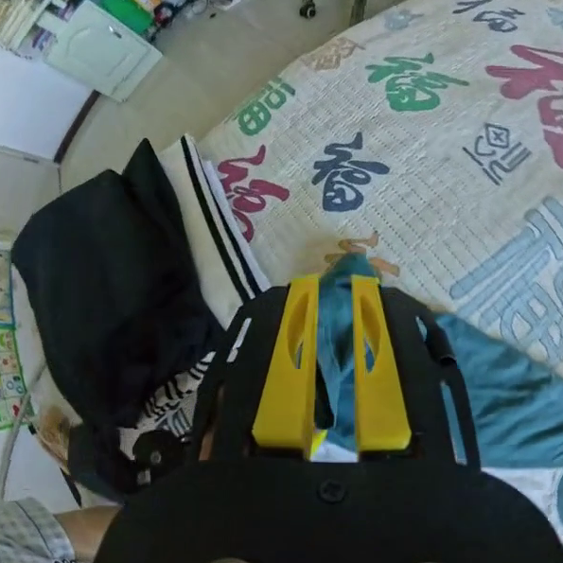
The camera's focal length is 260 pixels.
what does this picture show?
a black and yellow gripper holding a piece of teal fabric over a bed, with a pile of folded clothes beside it.

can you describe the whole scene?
a gripper with yellow fingers is over a bed whose light cover is printed with colorful chinese characters, and teal fabric is bunched up between the fingers. black and white striped clothing is piled on the left, and part of a person's arm shows at the lower left. a pale floor and a white cabinet are visible in the background.

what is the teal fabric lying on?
the bed cover with chinese characters

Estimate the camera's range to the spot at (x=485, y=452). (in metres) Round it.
0.18 m

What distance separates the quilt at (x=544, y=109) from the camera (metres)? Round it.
0.15 m

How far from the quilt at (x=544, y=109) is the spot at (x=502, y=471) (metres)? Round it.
0.40 m

